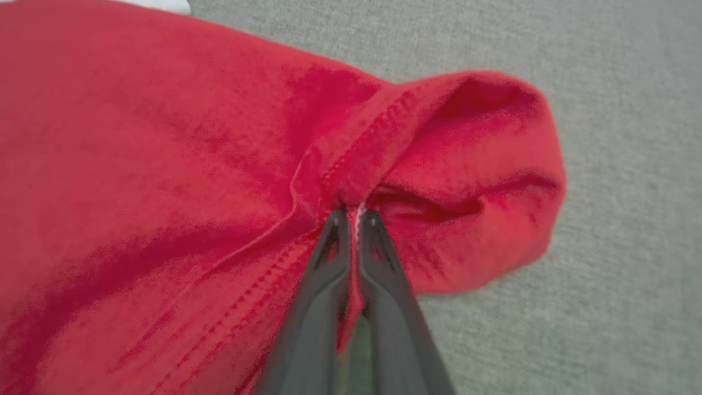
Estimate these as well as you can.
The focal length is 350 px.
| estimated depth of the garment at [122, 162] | 93 millimetres |
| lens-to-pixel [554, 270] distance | 97 millimetres |
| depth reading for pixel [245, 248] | 89 millimetres |
